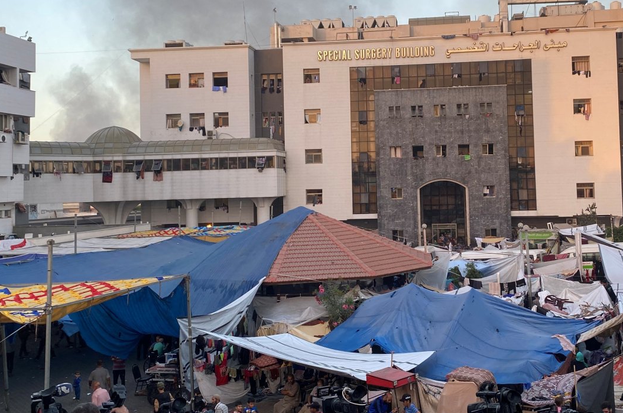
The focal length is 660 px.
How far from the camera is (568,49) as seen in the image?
41.1 meters

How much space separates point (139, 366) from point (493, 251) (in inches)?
580

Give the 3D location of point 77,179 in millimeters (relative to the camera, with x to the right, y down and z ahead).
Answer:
(-14310, -1707, 41946)

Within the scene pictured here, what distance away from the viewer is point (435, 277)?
21.5 meters

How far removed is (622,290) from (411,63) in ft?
98.9

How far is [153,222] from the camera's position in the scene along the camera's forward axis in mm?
44898

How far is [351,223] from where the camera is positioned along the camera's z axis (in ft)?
142

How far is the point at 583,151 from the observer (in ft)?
135

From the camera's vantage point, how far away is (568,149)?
41.1m

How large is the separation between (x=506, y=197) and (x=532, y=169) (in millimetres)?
3424

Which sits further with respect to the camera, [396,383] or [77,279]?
[77,279]

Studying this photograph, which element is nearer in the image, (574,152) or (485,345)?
(485,345)

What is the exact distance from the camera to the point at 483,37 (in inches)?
1651

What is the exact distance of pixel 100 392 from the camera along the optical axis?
11159 mm

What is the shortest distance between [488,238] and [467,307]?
25119 millimetres

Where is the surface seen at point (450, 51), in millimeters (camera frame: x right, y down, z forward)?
(9050, -10077, 42150)

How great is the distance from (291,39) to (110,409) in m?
49.6

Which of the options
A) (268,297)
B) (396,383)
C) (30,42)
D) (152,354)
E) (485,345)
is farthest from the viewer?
(30,42)

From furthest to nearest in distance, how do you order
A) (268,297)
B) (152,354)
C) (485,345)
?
(268,297) > (152,354) > (485,345)

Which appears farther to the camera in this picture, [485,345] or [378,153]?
[378,153]

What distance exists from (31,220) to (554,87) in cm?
3457

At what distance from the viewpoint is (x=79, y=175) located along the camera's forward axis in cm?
4199

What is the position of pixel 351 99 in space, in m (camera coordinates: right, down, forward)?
(2.65, -7.08, 43.46)
